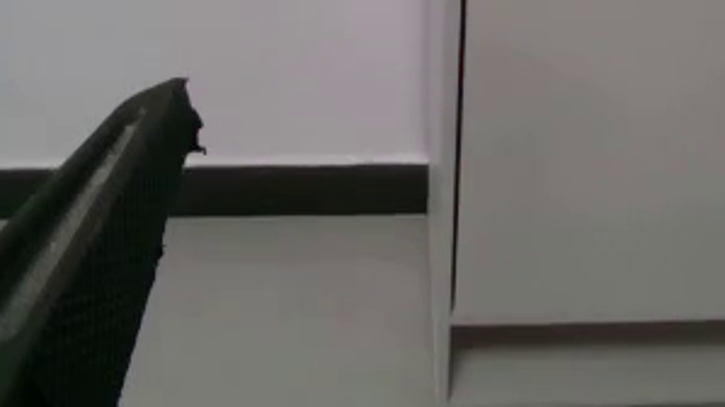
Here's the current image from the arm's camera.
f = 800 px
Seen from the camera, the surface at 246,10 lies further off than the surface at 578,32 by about 0.268 meters.
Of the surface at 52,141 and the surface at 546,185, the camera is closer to the surface at 546,185.
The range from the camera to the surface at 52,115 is 0.764 meters.
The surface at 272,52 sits 0.713 meters from the camera.
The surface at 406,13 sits 0.683 meters from the camera.
